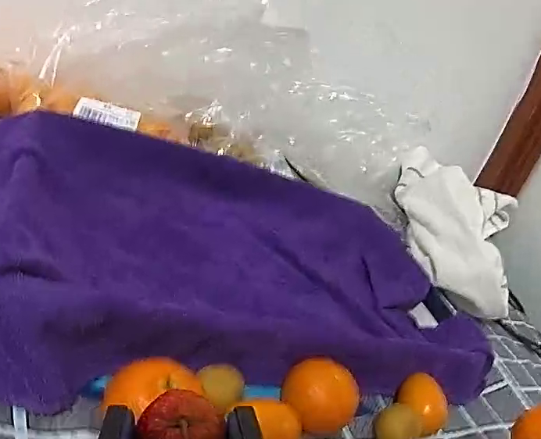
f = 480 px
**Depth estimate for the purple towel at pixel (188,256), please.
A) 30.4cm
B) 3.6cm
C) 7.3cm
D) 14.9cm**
A) 30.4cm

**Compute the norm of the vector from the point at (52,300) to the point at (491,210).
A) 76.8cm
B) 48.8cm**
B) 48.8cm

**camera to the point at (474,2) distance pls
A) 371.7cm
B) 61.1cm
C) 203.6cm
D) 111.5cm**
B) 61.1cm

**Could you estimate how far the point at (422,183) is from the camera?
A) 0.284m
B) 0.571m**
B) 0.571m

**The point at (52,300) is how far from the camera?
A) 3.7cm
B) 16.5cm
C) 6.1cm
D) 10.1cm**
B) 16.5cm

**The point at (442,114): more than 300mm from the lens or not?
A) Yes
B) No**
A) Yes

